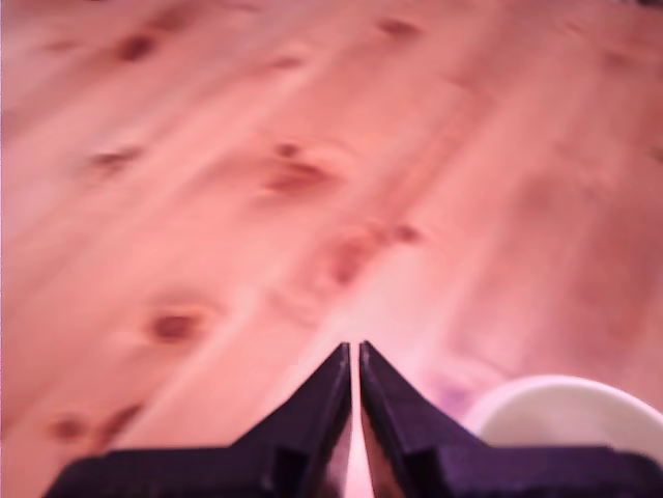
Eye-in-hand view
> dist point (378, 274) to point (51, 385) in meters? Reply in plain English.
The straight-line distance between point (378, 274) and point (51, 385) is 0.181 m.
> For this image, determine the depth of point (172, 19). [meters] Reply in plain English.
From where the picture was taken, point (172, 19) is about 0.432 m away.
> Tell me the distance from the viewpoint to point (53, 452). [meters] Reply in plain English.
The depth of point (53, 452) is 0.220 m.
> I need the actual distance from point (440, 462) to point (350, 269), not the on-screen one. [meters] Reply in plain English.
In the real scene, point (440, 462) and point (350, 269) are separated by 0.220 m, point to point.
